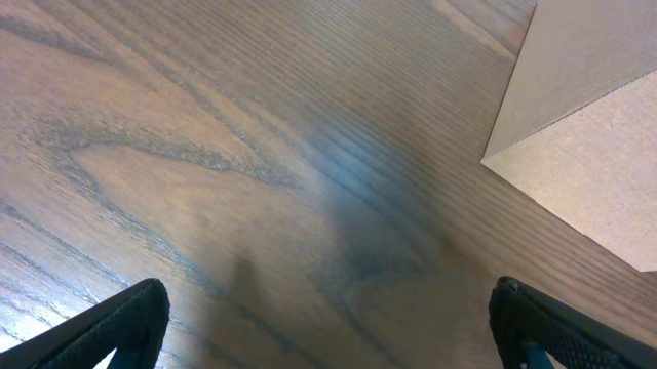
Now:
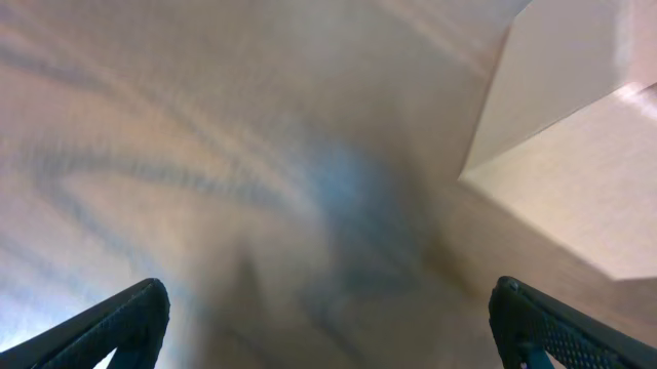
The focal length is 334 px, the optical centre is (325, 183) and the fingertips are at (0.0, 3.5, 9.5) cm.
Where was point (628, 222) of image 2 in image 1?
out of view
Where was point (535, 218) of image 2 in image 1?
[559, 206]
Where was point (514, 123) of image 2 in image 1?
[543, 104]
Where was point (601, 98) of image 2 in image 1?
[646, 74]
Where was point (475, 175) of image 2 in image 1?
[499, 159]
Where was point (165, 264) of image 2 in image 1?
[182, 244]
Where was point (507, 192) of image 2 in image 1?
[531, 177]
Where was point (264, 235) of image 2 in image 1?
[280, 216]
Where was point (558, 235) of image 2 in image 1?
[584, 223]
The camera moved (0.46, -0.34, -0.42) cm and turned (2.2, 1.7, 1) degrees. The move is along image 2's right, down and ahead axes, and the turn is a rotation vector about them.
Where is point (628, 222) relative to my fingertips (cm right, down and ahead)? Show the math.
Match in image 1: out of view, so can't triangulate
Estimated depth ≈ 18.2 cm
Right of the camera ≈ 16.7 cm
Down from the camera ≈ 2.2 cm
From the fingertips = (right, down, depth) − fingertips = (16.7, 2.2, 18.2) − (0.0, 3.5, 9.5) = (16.7, -1.3, 8.7) cm
Between the fingers? no
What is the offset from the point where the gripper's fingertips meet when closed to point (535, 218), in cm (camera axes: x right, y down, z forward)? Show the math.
Match in image 1: (559, 206)
Lens distortion: small
Without the rotation = (559, 206) rotated by (-2.2, -1.7, -1) degrees = (546, 214)
Disparity in x = 546 − 535 = 11 px
Pixels from centre = 546 − 325 = 221 px
Depth = (focal length × move right − pixels from centre × move ahead) / disparity = (334 × 0.46 − 221 × (-0.42)) / 11 = (153.64 − (-92.82)) / 11 = 246.46 / 11 = 22.4 cm
Right of the camera ≈ 14.2 cm
Down from the camera ≈ 2.4 cm
From the fingertips = (right, down, depth) − fingertips = (14.2, 2.4, 22.4) − (0.0, 3.5, 9.5) = (14.2, -1.1, 12.9) cm
Between the fingers? no
